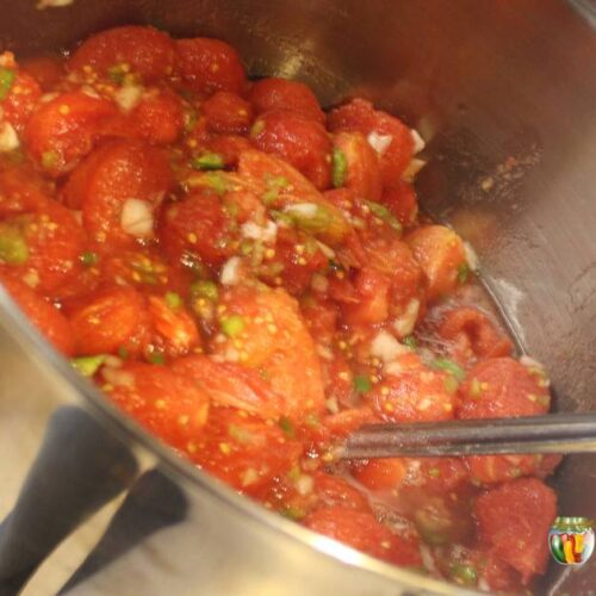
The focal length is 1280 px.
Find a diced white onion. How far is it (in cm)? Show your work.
Pixel: (386, 347)
Edge pixels: (372, 341), (407, 353)
Size in pixels = √((407 - 372)² + (353 - 341)²) = 37 px
Physical size ≈ 1.3 cm
Depth = focal length × physical size / size in pixels = 1280 × 1.3 / 37 = 45.0 cm
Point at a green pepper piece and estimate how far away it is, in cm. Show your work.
Pixel: (384, 215)
Edge pixels: (365, 200), (401, 229)
Size in pixels = √((401 - 365)² + (229 - 200)²) = 46 px
Physical size ≈ 1.8 cm
Depth = focal length × physical size / size in pixels = 1280 × 1.8 / 46 = 50.1 cm
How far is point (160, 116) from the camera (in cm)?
47.5
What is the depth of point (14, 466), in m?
0.351
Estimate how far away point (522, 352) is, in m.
0.520
